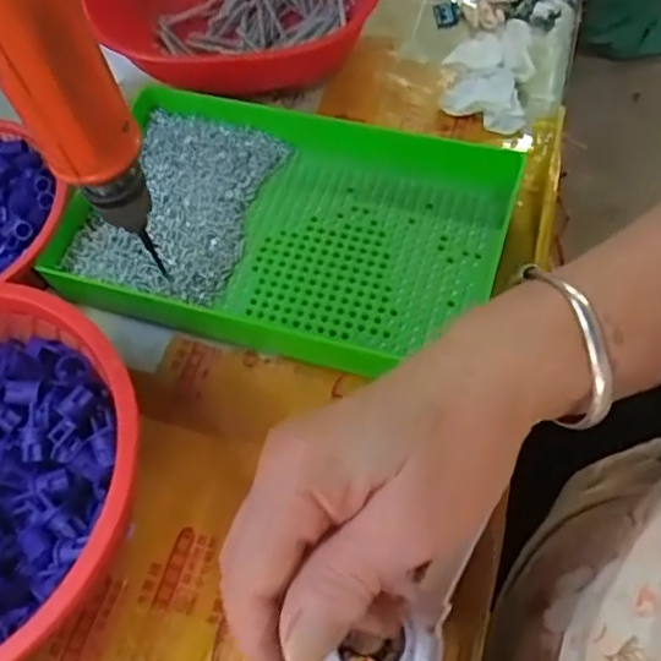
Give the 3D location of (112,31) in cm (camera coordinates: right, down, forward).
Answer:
(-14.6, -20.0, 47.1)

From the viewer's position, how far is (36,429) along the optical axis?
0.318m

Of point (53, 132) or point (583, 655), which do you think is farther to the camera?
point (583, 655)

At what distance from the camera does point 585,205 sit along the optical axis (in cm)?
135.6

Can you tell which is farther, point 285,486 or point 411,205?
point 411,205

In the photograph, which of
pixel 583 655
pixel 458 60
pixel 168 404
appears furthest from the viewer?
pixel 458 60

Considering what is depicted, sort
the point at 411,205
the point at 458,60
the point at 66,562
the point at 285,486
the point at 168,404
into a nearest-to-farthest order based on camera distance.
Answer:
1. the point at 285,486
2. the point at 66,562
3. the point at 168,404
4. the point at 411,205
5. the point at 458,60

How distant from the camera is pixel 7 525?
313mm

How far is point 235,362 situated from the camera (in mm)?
388

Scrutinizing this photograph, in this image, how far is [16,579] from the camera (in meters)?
0.307

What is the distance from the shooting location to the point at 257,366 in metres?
0.385

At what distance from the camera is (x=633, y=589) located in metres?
0.255

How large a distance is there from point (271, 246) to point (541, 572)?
0.228 m

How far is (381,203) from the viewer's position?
1.369 feet

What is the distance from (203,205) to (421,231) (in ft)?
0.423

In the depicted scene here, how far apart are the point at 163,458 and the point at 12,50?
21.5cm

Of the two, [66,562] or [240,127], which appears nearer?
[66,562]

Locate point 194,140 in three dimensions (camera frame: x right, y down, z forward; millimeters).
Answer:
(-85, -118, 436)

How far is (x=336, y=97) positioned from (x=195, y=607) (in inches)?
12.99

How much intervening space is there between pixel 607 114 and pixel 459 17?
0.986m

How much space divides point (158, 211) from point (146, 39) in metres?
0.153

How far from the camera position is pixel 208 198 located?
416 millimetres

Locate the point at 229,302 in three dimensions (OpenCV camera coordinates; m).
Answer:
(-0.056, -0.015, 0.391)
